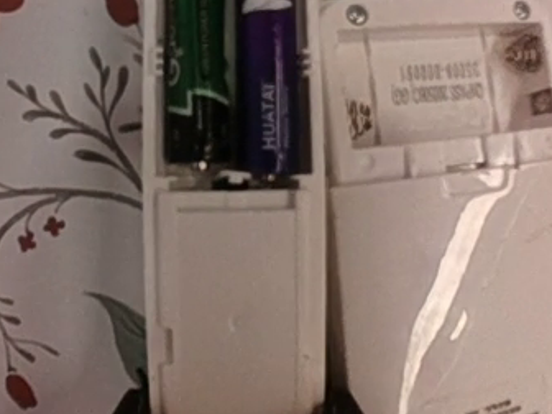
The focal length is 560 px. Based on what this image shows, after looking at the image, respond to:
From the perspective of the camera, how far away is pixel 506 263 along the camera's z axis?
3.91 inches

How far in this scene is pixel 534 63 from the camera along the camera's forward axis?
0.11 metres

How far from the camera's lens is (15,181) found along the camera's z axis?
0.10 m

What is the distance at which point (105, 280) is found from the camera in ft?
0.35

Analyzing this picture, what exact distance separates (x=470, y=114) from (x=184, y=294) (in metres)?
0.07

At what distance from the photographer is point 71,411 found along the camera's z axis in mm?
107

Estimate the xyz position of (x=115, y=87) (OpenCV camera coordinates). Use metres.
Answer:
(-0.031, -0.023, 0.105)

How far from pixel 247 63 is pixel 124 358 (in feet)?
0.21

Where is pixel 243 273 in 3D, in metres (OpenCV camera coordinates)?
(-0.005, 0.010, 0.086)

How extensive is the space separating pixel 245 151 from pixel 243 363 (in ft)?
0.11

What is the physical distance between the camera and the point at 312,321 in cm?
8.9

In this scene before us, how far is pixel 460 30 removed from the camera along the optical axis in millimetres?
106

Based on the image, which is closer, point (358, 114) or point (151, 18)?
point (151, 18)

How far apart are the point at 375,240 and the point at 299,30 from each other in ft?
0.12

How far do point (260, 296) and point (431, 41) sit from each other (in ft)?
0.21

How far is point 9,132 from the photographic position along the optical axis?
10.2cm

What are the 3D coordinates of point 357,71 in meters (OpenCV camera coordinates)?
(0.016, -0.026, 0.106)

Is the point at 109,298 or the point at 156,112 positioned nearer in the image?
the point at 156,112

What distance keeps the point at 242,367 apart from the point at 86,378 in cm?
4.0

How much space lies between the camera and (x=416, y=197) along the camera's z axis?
97 mm

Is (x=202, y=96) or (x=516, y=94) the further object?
(x=516, y=94)
